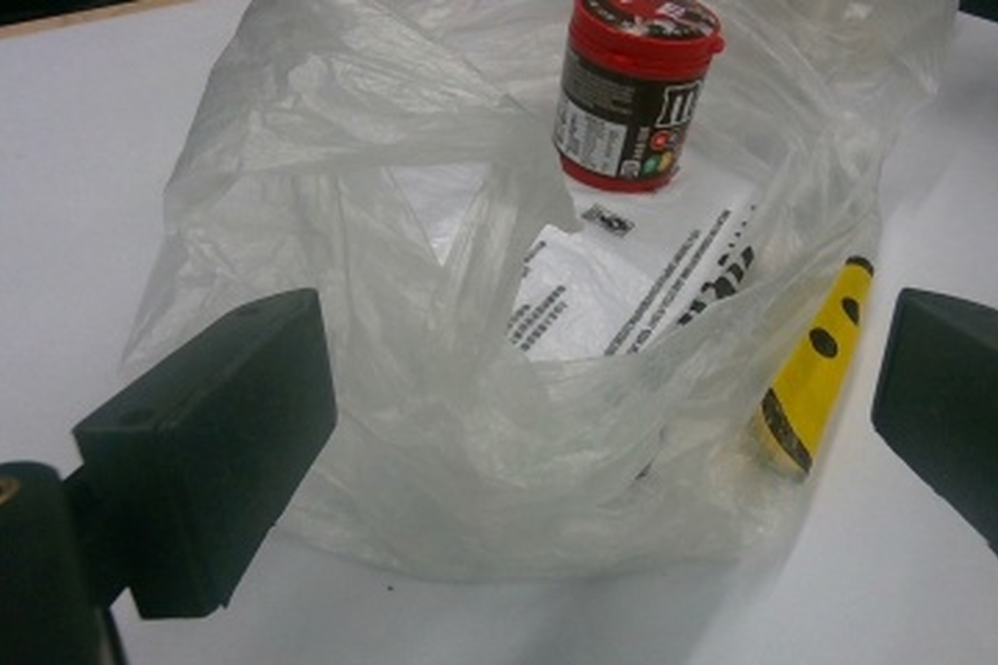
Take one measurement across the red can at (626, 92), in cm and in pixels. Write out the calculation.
Physical size ≈ 6.2 cm
Edge pixels: (560, 84), (697, 101)
Apparent size = √((697 − 560)² + (101 − 84)²) = 138 px
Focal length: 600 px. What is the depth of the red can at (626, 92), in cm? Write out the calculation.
Distance = focal length × physical size ÷ apparent size = 600 × 6.2 ÷ 138 = 27.0 cm
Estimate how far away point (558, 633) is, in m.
0.15
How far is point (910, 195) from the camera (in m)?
0.33
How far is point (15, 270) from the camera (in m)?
0.21
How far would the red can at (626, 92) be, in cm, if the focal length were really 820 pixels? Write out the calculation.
Distance = focal length × physical size ÷ apparent size = 820 × 6.2 ÷ 138 = 36.8 cm
